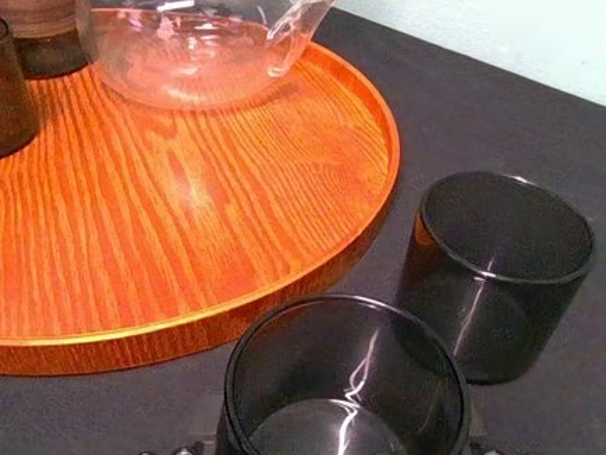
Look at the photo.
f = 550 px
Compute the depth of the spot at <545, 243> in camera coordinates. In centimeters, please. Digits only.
22.5
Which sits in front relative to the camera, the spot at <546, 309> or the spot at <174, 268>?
spot at <546, 309>
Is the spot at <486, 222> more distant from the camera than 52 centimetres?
Nope.
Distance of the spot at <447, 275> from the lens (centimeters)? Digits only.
19.2
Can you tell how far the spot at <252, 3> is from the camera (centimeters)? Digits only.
32.7
